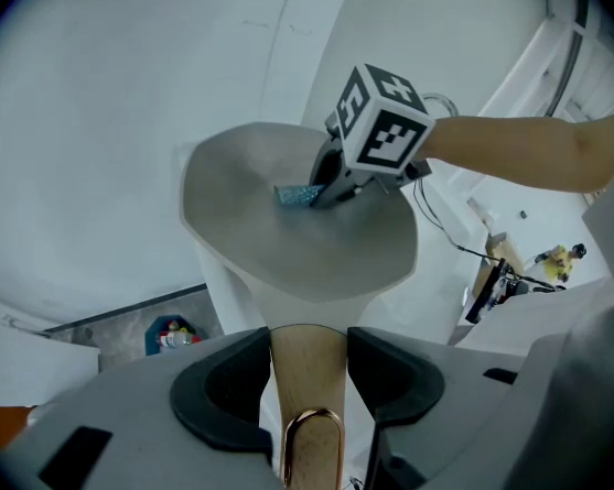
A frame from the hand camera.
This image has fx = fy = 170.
In camera coordinates, the spot at pixel column 390, row 185 has a depth of 180 millimetres.
The spot at pixel column 372, row 161 appears at a camera distance of 139 millimetres.
Between the spot at pixel column 407, row 171 and the spot at pixel column 230, row 118, the one more in the foreground is the spot at pixel column 407, row 171.
Measured point to point, the spot at pixel column 372, row 161 and the spot at pixel column 423, row 204 are 571 millimetres apart.
The estimated depth of the spot at pixel column 340, row 147 from the camera is 195 millimetres.
Along the camera's viewing axis, the spot at pixel column 365, row 101 is 99 millimetres out.
